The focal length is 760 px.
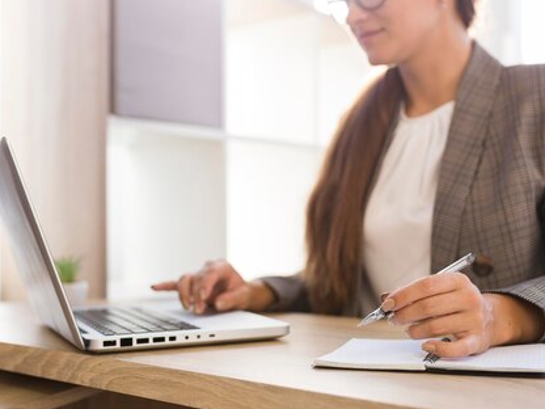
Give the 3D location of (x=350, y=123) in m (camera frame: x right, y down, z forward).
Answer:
(0.14, -0.15, 1.39)

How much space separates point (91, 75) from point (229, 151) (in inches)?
23.5

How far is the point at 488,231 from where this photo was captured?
3.58 ft

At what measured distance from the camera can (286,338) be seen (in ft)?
2.81

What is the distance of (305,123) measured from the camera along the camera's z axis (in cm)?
215

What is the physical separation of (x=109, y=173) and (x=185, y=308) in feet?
2.76

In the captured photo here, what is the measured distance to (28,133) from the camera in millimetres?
1575

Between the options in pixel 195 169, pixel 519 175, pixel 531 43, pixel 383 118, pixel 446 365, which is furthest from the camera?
pixel 531 43

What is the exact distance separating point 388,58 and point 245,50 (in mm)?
1022

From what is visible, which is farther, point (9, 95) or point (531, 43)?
point (531, 43)

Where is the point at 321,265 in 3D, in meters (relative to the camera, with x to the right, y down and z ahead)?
(0.08, 0.10, 1.28)

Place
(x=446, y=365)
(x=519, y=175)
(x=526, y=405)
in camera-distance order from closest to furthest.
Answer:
(x=526, y=405)
(x=446, y=365)
(x=519, y=175)

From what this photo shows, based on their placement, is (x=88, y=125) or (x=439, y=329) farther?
(x=88, y=125)

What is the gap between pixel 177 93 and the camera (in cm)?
170

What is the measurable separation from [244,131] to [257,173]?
14cm

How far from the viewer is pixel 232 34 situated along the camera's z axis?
2.20 metres

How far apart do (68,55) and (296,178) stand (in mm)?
815

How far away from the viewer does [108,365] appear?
0.73m

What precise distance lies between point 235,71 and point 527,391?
177 centimetres

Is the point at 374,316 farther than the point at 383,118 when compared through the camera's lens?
No

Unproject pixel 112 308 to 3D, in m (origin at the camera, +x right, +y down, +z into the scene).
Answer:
(-0.23, 0.15, 1.11)

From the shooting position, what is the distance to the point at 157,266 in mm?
1877

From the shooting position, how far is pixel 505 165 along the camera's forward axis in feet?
3.58
